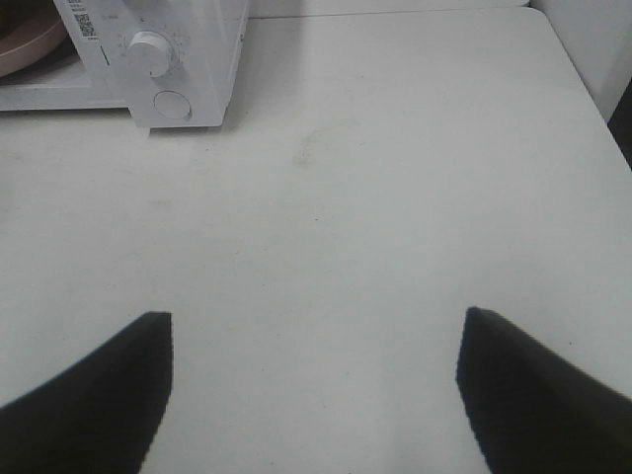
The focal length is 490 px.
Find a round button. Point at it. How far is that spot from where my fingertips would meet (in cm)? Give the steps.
Where the fingertips would meet: pixel (317, 346), depth ≈ 12.0 cm
Round button: pixel (150, 51), depth ≈ 43.1 cm
Forward = object depth − fingertip depth = 43.1 − 12.0 = 31.1 cm
Right of the fingertips ≈ -14.4 cm
Down from the fingertips ≈ -17.5 cm
Straight-line distance = √(forward² + right² + down²) = √(31.1² + (-14.4)² + (-17.5)²) = 38.5 cm
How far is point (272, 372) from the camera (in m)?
0.367
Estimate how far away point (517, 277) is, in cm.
40.7
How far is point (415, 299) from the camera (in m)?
0.398
